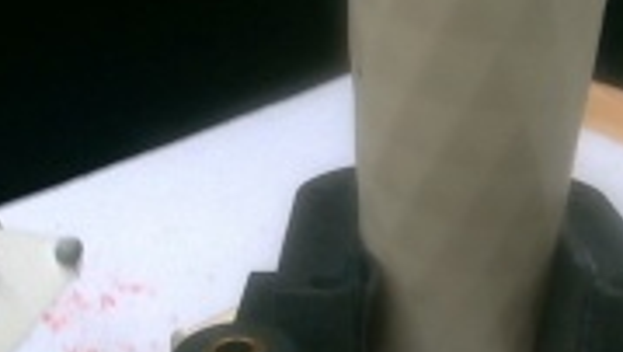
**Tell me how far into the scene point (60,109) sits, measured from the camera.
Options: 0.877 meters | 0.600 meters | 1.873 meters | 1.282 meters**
0.877 meters

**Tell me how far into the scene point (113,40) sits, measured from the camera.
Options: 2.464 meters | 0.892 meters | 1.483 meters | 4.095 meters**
0.892 meters

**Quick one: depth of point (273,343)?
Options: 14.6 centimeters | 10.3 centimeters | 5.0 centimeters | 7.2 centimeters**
7.2 centimeters

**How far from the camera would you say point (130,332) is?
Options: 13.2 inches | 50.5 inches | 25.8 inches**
13.2 inches

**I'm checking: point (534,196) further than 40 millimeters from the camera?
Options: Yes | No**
Yes

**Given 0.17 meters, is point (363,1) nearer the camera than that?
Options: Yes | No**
Yes

